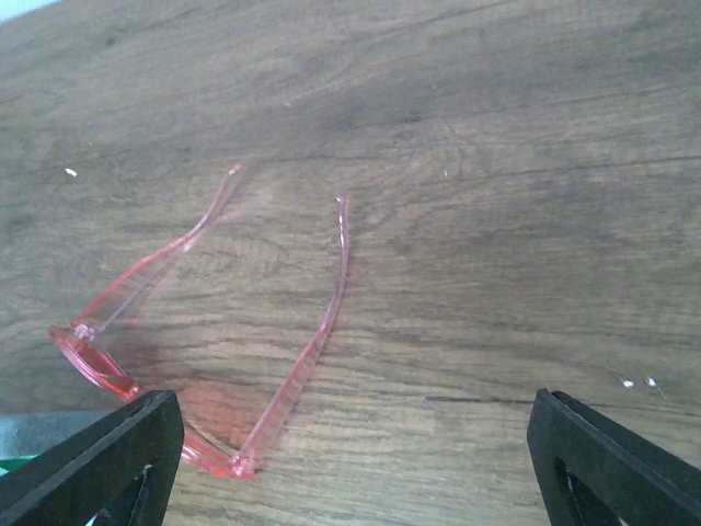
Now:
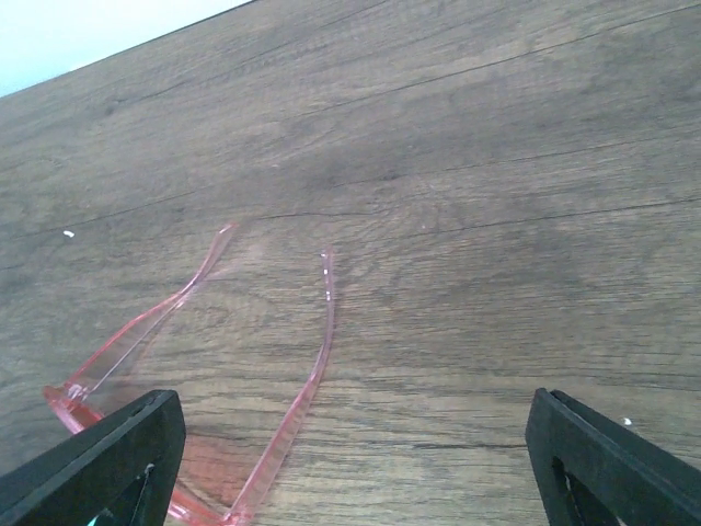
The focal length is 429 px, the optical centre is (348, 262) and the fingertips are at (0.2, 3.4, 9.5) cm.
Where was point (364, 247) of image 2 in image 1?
[381, 193]
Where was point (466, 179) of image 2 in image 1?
[493, 123]
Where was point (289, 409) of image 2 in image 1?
[298, 358]
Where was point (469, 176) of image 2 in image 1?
[497, 121]
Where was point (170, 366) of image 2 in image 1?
[177, 310]
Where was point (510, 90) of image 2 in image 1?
[549, 25]
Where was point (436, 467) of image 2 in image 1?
[448, 419]
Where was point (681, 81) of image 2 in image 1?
out of view
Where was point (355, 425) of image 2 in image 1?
[366, 375]
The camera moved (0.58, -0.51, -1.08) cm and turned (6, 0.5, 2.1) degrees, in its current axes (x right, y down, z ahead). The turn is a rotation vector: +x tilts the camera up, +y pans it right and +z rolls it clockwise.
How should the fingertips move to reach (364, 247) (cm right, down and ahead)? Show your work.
Same point in image 1: (381, 193)
Lens distortion: small
With the camera's turn undone = (381, 193) rotated by (-6, -0.5, -2.1) degrees = (375, 237)
Parallax in x = 375 - 364 = 11 px
Pixels from centre = 375 - 348 = 27 px
Depth = (focal length · move right - pixels from centre · move ahead) / parallax = (429 · 0.58 - 27 · (-1.08)) / 11 = (248.82 - (-29.16)) / 11 = 277.98 / 11 = 25.3 cm
Right of the camera = (x - centre x) · depth / focal length = (364 - 348) · 25.3 / 429 = 0.9 cm
Down from the camera = (y - centre y) · depth / focal length = (247 - 262) · 25.3 / 429 = -0.9 cm
From the fingertips = (right, down, depth) - fingertips = (0.9, -0.9, 25.3) - (0.2, 3.4, 9.5) = (0.7, -4.3, 15.8) cm
Between the fingers? no
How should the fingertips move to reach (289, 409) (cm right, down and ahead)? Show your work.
Same point in image 1: (298, 358)
Lens distortion: small
With the camera's turn undone = (298, 358) rotated by (-6, -0.5, -2.1) degrees = (297, 409)
Parallax in x = 297 - 289 = 8 px, too small to triangulate
Depth ≈ 23.2 cm
Right of the camera = (x - centre x) · depth / focal length = (289 - 348) · 23.2 / 429 = -3.2 cm
Down from the camera = (y - centre y) · depth / focal length = (409 - 262) · 23.2 / 429 = 7.9 cm
From the fingertips = (right, down, depth) - fingertips = (-3.2, 7.9, 23.2) - (0.2, 3.4, 9.5) = (-3.4, 4.5, 13.7) cm
Between the fingers? no
